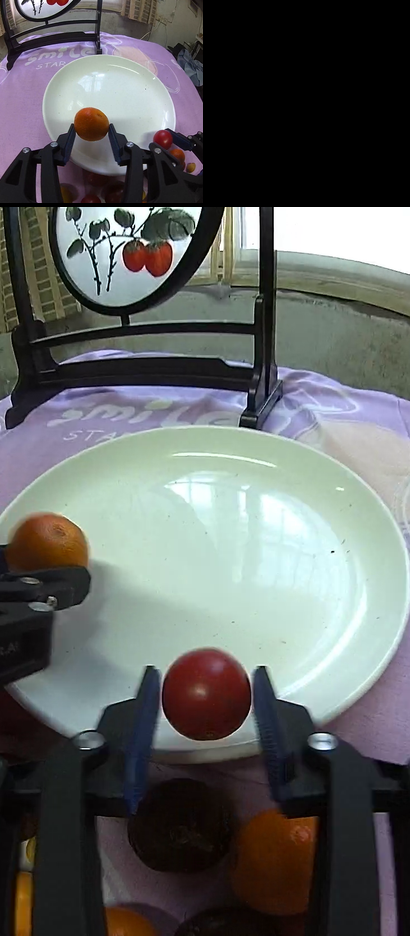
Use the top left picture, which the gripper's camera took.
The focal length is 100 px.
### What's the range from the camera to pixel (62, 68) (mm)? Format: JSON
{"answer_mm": 182}

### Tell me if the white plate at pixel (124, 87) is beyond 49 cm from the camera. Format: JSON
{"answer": false}

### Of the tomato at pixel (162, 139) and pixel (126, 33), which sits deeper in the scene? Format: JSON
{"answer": "pixel (126, 33)"}

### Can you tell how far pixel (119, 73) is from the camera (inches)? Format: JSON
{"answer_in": 9.0}

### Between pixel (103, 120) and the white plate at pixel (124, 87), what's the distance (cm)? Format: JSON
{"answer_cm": 12.5}

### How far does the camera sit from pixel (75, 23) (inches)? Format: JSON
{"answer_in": 8.7}

